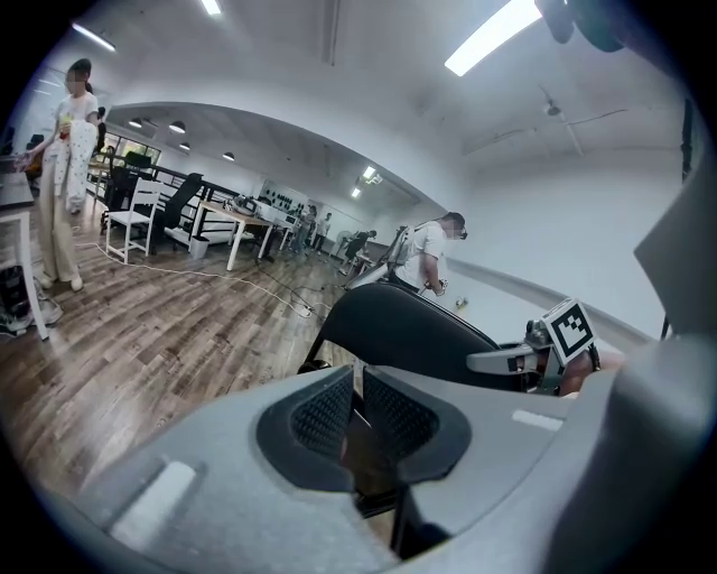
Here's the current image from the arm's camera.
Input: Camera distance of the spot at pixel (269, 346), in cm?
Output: Somewhere near 127.3 centimeters.
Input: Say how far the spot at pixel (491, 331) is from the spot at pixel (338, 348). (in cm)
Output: Roughly 171.6 centimeters.
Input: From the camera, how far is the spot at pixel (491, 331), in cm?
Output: 157.7 centimeters or so.
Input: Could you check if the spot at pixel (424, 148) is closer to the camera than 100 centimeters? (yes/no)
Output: No
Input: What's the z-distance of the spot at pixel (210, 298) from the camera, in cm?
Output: 136.6 centimeters.
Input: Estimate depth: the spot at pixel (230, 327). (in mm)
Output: About 1216 millimeters from the camera.
